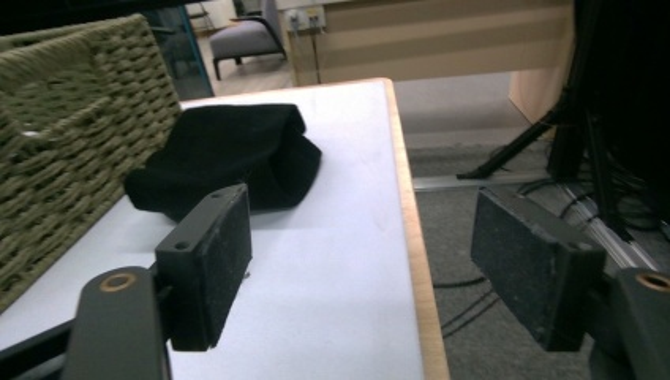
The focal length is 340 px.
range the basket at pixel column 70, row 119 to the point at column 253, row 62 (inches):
150.5
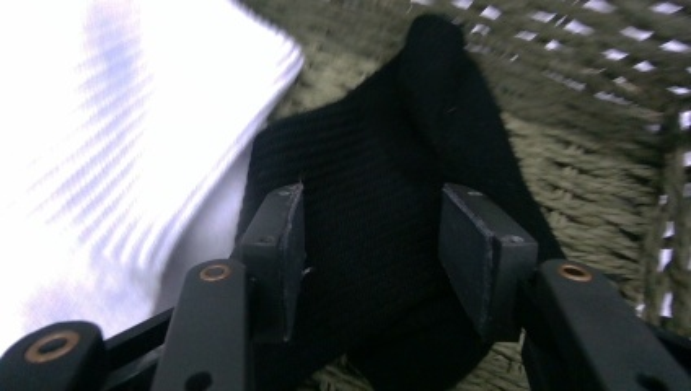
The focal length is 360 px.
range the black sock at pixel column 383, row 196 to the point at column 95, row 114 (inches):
5.0
